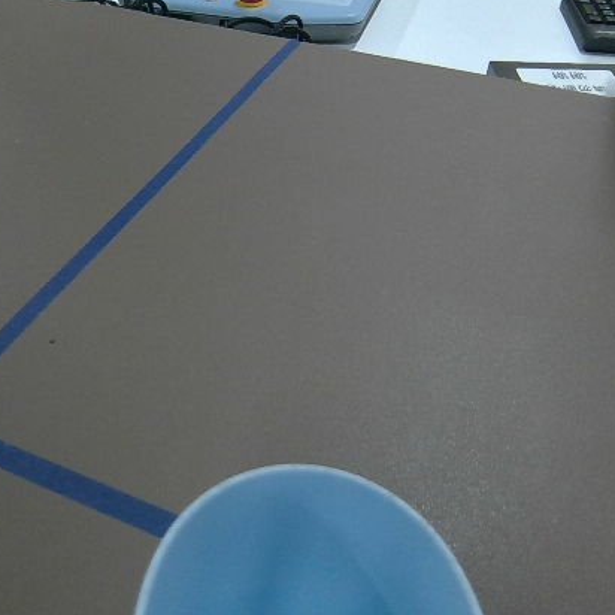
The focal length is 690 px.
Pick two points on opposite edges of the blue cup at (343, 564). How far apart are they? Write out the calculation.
True size ≈ 5.7 cm
Edge pixels: (151, 564), (459, 564)
Size in the image = 459 − 151 = 308 px
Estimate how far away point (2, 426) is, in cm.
27.1
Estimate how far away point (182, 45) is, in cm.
52.8
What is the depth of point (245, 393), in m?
0.283
